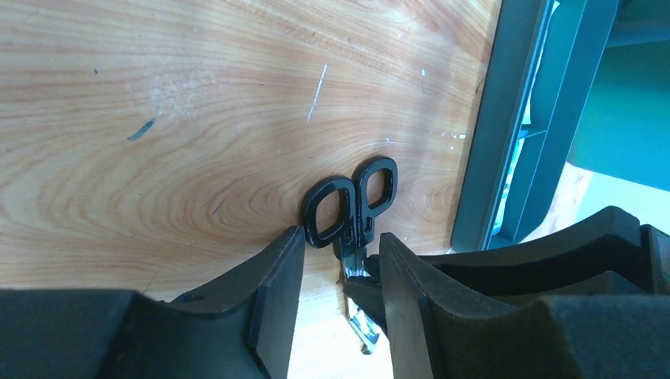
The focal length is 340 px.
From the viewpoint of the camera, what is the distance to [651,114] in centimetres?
32.9

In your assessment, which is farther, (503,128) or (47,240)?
(503,128)

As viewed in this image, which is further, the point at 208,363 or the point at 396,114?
the point at 396,114

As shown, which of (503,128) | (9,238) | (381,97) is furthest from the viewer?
(503,128)

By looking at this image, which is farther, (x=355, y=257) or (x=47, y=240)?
(x=355, y=257)

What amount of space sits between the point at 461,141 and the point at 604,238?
0.409ft

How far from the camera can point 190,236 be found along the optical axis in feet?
0.385

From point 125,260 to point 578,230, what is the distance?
161 millimetres

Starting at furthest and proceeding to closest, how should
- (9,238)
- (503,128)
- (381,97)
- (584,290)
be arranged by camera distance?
(503,128) > (381,97) > (584,290) > (9,238)

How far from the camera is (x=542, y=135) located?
27.2 cm

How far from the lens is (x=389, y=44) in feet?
0.502

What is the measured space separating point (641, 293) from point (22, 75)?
17.5 centimetres

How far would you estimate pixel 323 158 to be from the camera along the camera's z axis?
148mm

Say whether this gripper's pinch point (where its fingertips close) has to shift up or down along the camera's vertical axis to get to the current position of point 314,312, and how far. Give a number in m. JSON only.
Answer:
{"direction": "down", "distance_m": 0.045}

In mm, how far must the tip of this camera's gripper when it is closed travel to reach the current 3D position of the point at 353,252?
33

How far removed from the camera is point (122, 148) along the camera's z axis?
9.4 centimetres

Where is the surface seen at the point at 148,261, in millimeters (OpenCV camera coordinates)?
(-63, 22, 110)

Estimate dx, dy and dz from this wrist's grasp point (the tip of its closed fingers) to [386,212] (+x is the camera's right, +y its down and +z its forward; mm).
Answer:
(27, -8, 47)

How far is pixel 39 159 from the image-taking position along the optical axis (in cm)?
8.3

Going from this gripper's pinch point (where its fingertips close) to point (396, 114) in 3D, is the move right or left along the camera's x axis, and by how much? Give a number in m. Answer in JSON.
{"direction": "right", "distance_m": 0.029}

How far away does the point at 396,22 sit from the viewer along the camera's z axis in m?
0.151

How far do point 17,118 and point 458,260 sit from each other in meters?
0.163

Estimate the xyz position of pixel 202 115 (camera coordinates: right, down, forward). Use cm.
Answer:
(-4.3, -2.4, 10.6)

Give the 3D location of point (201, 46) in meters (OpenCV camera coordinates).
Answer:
(-0.041, -0.043, 0.099)

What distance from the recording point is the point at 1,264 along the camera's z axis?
0.277 feet

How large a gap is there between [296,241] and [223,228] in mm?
28

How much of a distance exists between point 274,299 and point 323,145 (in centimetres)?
7.7
